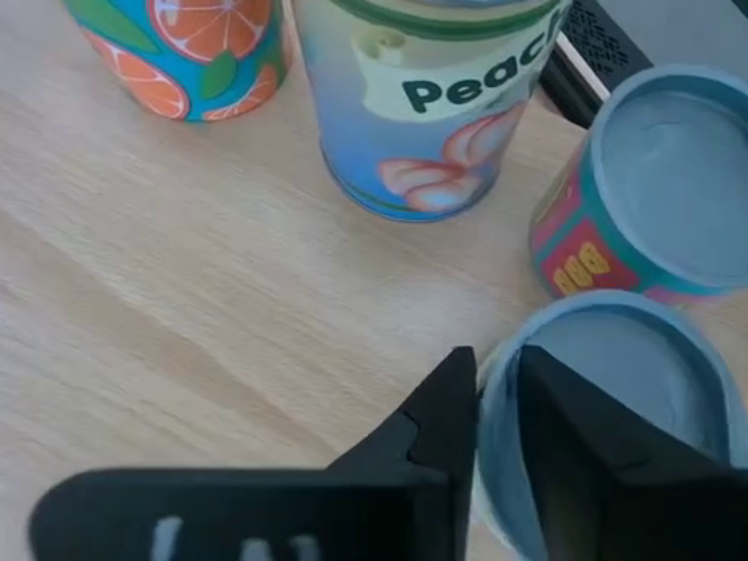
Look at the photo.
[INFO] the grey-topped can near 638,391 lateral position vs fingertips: 3.4 centimetres to the right
